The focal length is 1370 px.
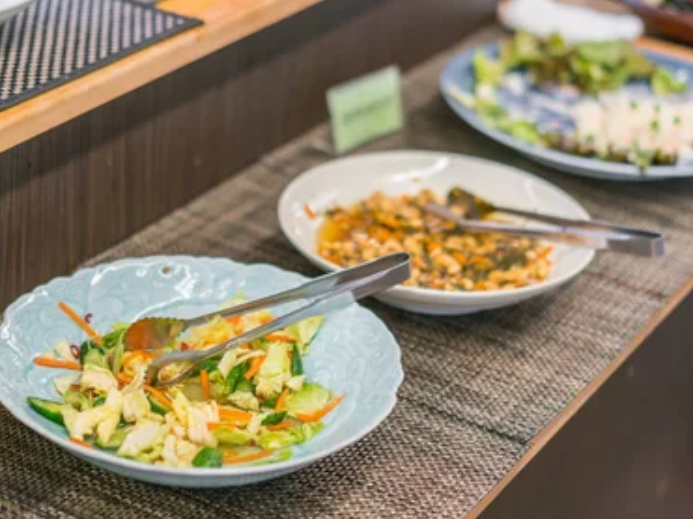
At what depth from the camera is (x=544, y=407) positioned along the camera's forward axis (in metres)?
1.30

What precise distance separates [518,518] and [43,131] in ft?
2.11

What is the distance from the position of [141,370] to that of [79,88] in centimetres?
31

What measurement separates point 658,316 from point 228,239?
477 mm

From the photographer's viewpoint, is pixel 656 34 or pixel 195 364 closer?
pixel 195 364

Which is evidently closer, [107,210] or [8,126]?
[8,126]

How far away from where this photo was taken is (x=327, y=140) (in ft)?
5.88

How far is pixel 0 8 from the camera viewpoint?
1235mm

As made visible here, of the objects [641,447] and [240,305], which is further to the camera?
[641,447]

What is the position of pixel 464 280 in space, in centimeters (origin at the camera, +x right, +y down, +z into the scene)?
(12, 2, 144)

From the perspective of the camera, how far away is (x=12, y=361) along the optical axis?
1156 millimetres

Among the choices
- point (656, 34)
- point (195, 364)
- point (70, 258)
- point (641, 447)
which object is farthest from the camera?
point (656, 34)

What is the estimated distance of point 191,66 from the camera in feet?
5.13

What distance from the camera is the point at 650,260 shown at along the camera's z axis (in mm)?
1594

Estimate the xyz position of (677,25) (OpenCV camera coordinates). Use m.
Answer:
(0.51, -0.36, 2.12)

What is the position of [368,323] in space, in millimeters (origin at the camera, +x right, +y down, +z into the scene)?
(21, 60, 1268)

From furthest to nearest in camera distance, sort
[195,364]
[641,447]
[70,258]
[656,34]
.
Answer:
[656,34] > [641,447] > [70,258] > [195,364]

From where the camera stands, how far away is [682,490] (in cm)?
207

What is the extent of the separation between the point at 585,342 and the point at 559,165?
374 millimetres

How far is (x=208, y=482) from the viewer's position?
1.09 meters

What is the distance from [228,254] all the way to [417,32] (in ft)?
2.21

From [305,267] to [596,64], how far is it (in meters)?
0.67

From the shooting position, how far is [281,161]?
1733mm
